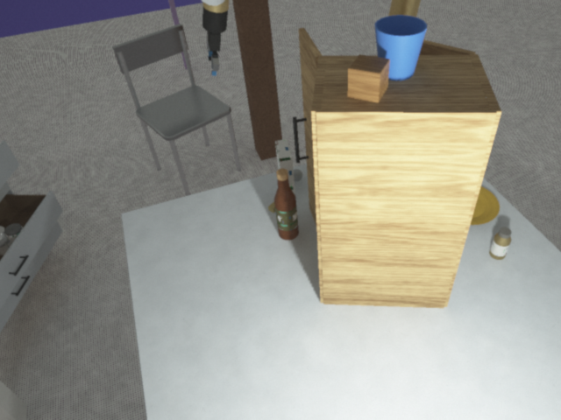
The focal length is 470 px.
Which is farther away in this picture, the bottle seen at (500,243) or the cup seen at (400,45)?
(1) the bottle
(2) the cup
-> (1)
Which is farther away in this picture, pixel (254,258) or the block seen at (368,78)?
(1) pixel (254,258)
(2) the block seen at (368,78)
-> (1)
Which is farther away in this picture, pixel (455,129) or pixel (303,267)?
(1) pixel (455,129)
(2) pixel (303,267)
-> (2)
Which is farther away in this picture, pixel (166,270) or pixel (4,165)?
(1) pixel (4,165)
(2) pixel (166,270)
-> (1)
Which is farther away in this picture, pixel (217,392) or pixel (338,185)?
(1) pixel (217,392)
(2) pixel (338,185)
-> (1)
